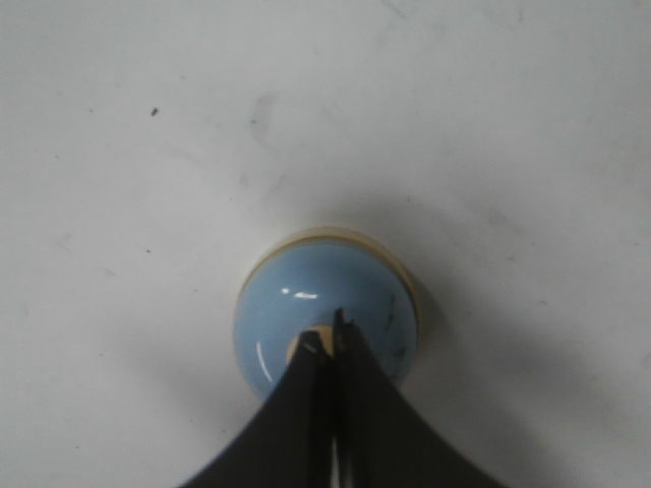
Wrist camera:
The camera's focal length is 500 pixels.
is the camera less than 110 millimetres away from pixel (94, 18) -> nope
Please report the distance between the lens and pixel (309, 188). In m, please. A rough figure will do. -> 0.17 metres
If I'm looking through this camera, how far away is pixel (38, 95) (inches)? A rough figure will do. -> 7 inches
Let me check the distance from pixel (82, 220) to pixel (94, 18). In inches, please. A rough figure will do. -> 3 inches
